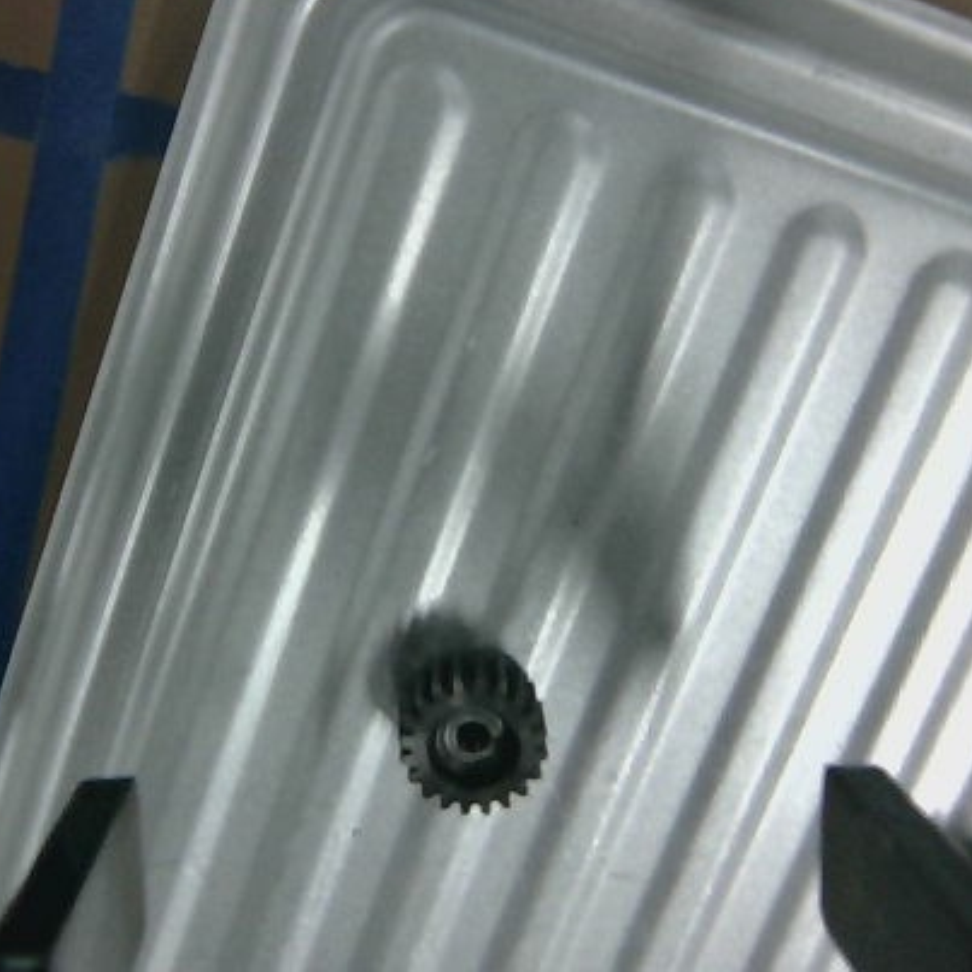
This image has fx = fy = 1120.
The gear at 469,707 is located 12 mm from the end effector's fingertips.
